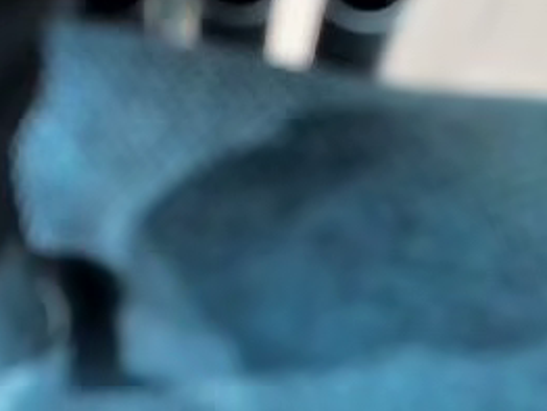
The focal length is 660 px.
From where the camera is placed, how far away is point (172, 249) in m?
0.106

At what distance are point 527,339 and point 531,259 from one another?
1.2cm

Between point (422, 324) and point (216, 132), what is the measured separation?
4.5 centimetres

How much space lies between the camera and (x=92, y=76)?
0.108m

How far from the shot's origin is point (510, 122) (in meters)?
0.109

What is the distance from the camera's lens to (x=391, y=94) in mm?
110

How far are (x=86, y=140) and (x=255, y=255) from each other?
34mm

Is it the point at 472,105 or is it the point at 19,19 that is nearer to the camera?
the point at 19,19

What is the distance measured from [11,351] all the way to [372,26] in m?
0.079

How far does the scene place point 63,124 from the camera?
0.108m

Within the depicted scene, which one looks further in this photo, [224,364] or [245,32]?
[245,32]

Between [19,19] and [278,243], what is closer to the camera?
[19,19]

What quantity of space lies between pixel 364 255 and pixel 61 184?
51mm

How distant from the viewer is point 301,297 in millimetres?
104

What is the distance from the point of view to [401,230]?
0.107 meters

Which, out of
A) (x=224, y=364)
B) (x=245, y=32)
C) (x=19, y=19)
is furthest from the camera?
(x=245, y=32)

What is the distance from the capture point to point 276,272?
4.14 inches

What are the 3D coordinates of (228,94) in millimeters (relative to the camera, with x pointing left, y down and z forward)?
(8, -18, 109)

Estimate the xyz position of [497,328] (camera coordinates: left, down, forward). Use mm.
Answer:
(-34, 19, 104)

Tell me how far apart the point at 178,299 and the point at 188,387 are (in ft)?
0.046

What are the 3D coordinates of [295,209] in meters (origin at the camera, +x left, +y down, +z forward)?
(-0.003, 0.001, 0.108)

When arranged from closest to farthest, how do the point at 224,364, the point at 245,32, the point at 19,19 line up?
1. the point at 19,19
2. the point at 224,364
3. the point at 245,32

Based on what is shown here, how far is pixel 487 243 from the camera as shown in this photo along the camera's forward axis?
0.106 metres
